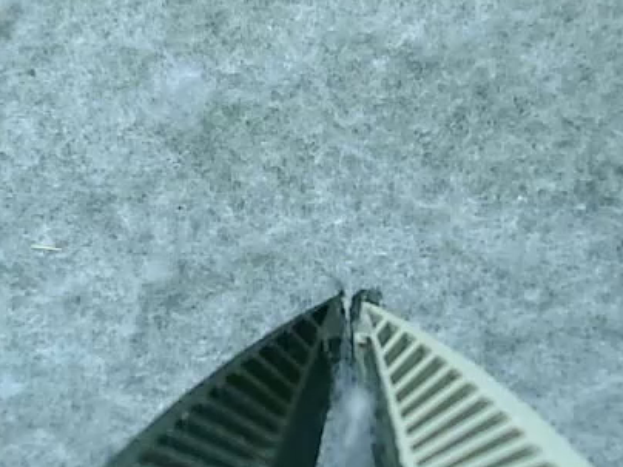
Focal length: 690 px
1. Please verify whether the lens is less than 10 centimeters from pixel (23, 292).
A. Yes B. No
B
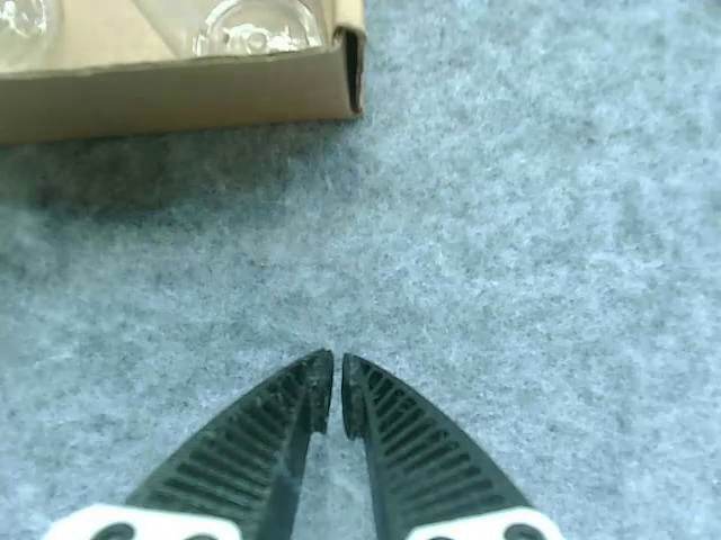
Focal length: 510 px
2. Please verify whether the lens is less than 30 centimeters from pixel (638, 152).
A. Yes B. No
A
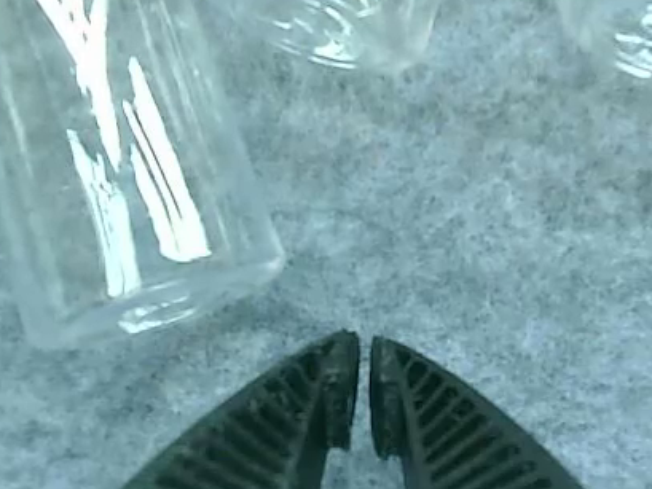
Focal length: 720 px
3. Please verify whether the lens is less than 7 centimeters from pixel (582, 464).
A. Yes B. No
B
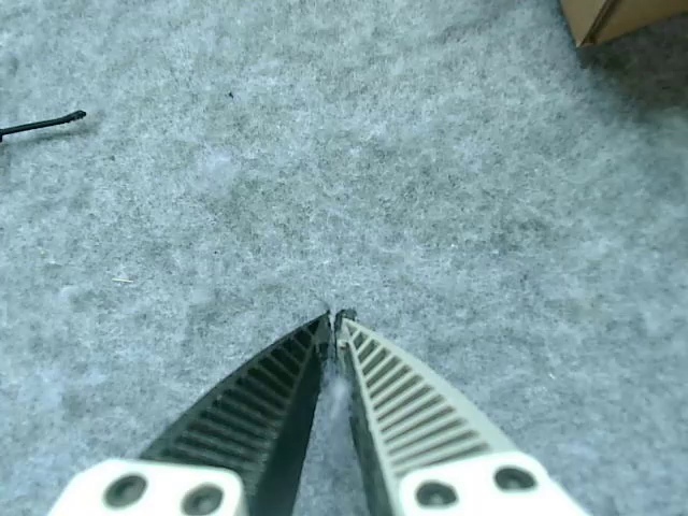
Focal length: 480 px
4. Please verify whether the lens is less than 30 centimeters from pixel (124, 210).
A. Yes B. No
A
